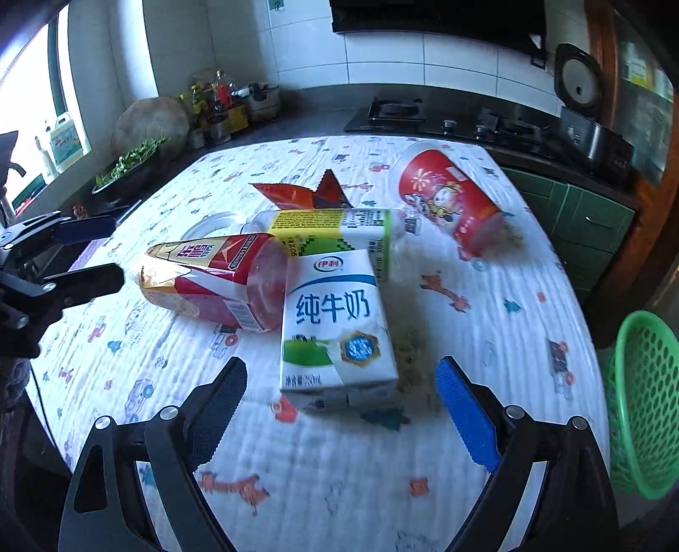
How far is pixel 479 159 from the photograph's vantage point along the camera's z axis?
436 mm

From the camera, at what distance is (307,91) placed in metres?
0.934

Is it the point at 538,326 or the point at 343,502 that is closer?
the point at 343,502

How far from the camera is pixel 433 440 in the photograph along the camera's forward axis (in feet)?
0.452

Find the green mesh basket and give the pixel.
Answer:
[645, 404]

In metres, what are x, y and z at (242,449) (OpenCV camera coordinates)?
(-0.064, 0.107, 0.143)

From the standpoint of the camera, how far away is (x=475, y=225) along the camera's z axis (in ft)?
0.700

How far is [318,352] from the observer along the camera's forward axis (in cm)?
14.3

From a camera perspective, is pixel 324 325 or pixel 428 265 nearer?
pixel 324 325

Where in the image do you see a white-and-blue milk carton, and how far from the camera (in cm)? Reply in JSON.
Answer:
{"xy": [335, 327], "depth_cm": 15.4}

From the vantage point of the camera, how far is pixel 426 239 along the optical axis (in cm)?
26.7

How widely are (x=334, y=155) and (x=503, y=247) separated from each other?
0.365 m

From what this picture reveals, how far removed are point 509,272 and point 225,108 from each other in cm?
102.5

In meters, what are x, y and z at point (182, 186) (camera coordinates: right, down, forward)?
(-0.361, -0.238, 0.494)

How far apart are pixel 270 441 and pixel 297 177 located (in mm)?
391

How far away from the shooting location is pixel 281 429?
0.152 metres

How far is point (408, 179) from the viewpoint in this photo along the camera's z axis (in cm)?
25.7

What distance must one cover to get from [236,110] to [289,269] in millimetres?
948

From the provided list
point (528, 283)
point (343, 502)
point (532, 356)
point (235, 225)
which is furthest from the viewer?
point (235, 225)
